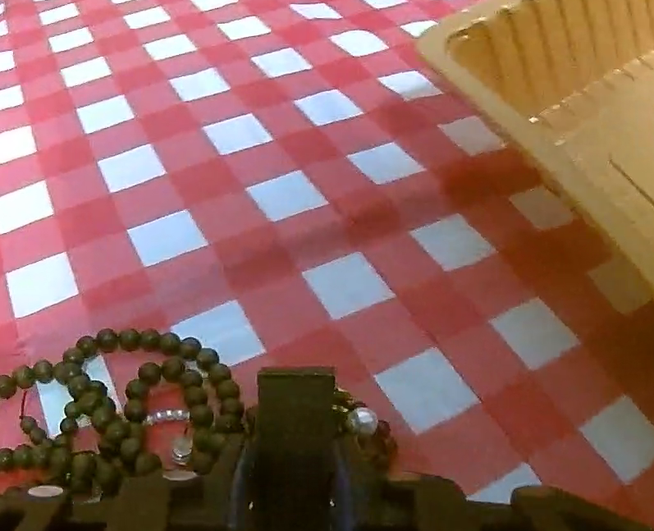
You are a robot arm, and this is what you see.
> I need to know which is nearer the camera, point column 81, row 521 or point column 151, row 319. Reply in plain English.
point column 81, row 521
> Checking: how far is point column 93, row 343 from my camera right now (centimetres)? Reply in plain English.
20.7 cm.
> Say which is nearer to the lens: point column 436, row 295 or point column 316, row 106. Reply in plain English.
point column 436, row 295
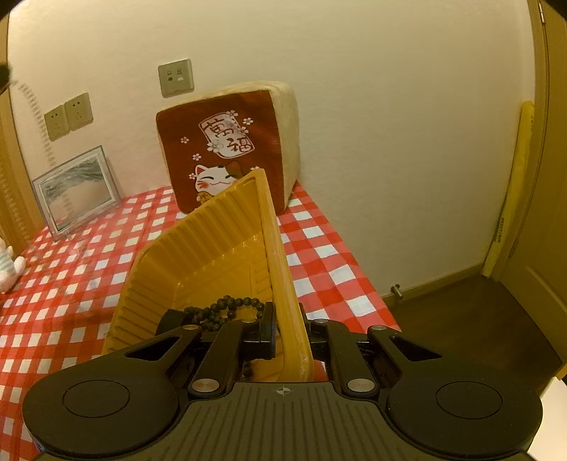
> I need to know which is nearer the camera, point column 117, row 338 or point column 193, row 250. Reply in plain English.
point column 117, row 338
> Checking: how far is point column 489, row 185 from my camera right now (centimetres)? Reply in plain English.
92.3 cm.
> Say which is nearer to the lens: point column 251, row 46 or point column 467, row 123. Reply in plain English.
point column 251, row 46
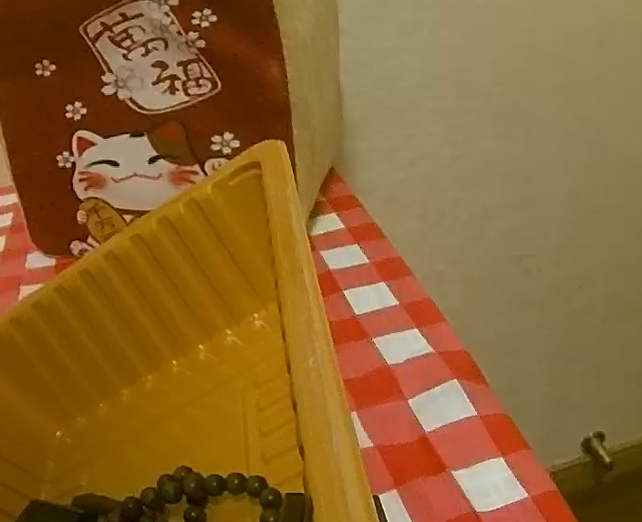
> I need to know which is nearer the camera, point column 452, row 427 or point column 208, row 417. Reply in plain English.
point column 208, row 417
> Checking: how far is point column 496, row 411 from my camera right now (centimetres)? Reply in plain English.
31.9 cm.
> Say which is nearer to the lens: point column 183, row 140 or point column 58, row 396. Reply in plain English.
point column 58, row 396
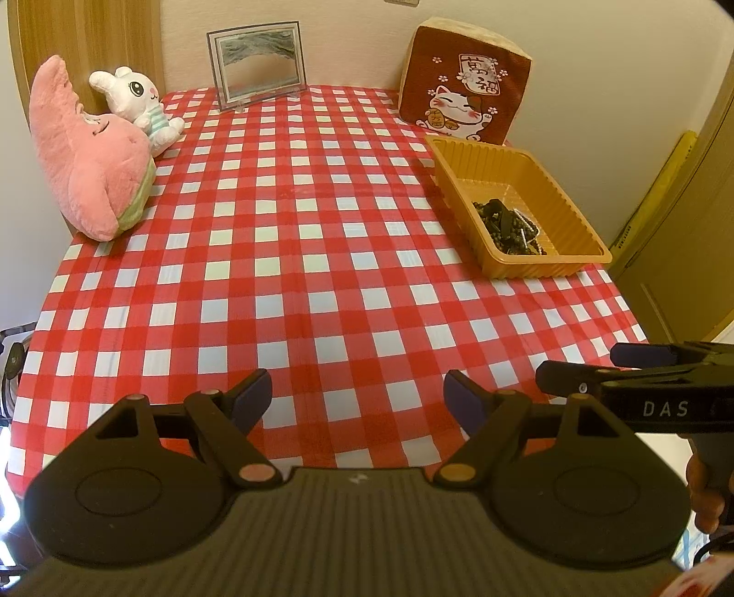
> I need to know which is nearer the camera, point column 237, row 226 or point column 255, row 21. Reply in plain English.
point column 237, row 226
> Checking: how far is point column 439, row 176 from my camera right now (centimetres)? Reply in plain English.
47.7 cm.
> Say which is nearer to the lens: point column 330, row 143 or point column 622, row 218. Reply in plain English.
point column 330, row 143
